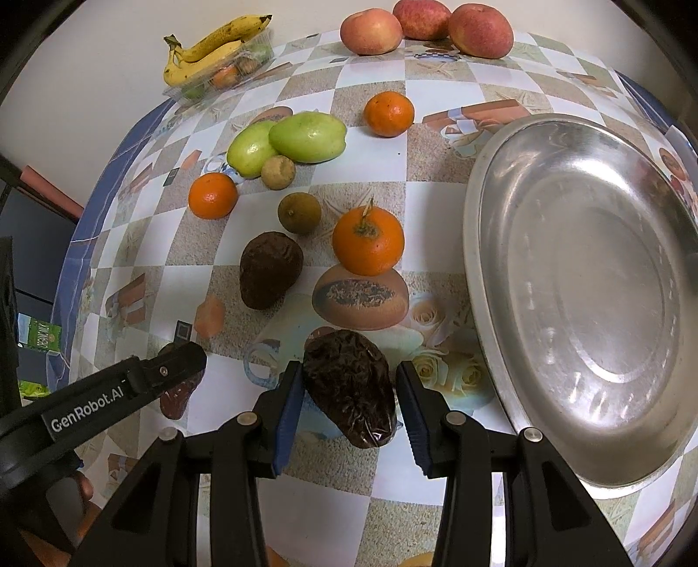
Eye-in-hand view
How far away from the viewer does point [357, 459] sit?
Approx. 120 millimeters
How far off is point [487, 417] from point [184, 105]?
Approx. 595 millimeters
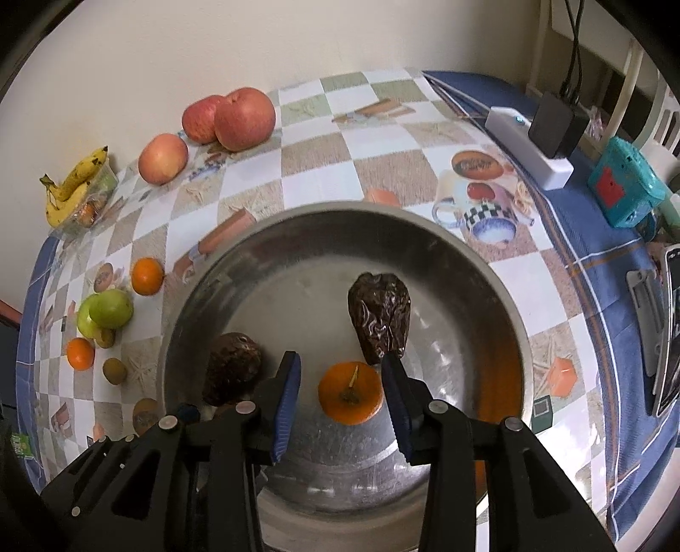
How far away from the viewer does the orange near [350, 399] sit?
Approx. 124 millimeters
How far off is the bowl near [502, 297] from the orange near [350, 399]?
Approx. 102 millimeters
